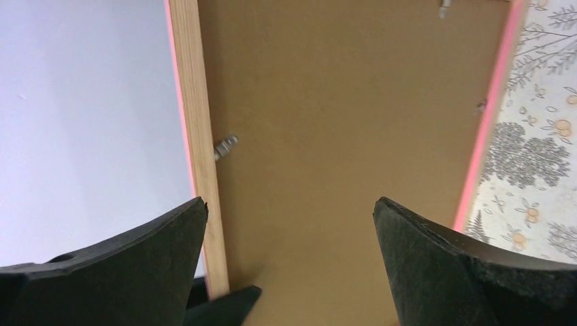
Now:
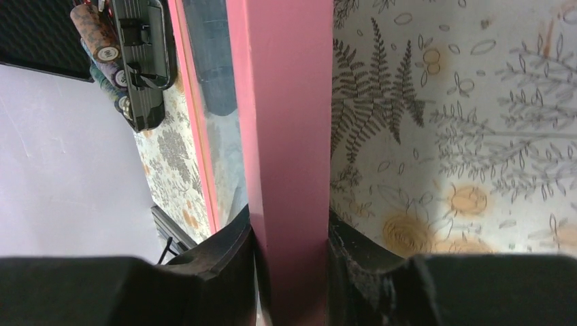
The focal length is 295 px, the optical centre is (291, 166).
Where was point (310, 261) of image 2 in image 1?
moved
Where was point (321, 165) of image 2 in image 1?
moved
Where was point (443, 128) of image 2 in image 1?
out of view
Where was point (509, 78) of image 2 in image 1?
out of view
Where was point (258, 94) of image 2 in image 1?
moved
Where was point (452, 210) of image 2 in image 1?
out of view
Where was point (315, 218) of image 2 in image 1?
moved
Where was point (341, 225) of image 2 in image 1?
on the gripper
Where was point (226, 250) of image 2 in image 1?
on the gripper
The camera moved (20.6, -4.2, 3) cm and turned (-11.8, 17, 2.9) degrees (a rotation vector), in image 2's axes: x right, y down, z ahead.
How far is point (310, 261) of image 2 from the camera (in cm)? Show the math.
Same point in image 1: it moved, so can't triangulate
Depth ≈ 10.3 cm
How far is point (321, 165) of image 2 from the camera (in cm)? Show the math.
Same point in image 1: it moved, so can't triangulate
Depth ≈ 9.1 cm
